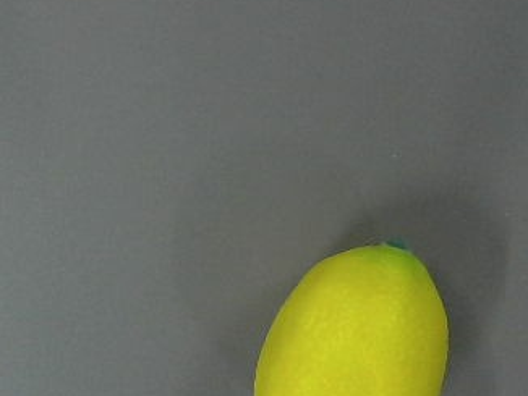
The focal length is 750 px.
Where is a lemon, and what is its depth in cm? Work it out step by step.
Location: (350, 369)
Opposite edges: (264, 345), (440, 389)
Apparent size = sqrt((440 - 264)^2 + (389 - 345)^2) = 181 px
Real size: about 6.1 cm
Distance = focal length * real size / apparent size = 750 * 6.1 / 181 = 25.3 cm
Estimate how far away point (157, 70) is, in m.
0.30
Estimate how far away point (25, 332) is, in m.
0.31
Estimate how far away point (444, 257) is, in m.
0.30
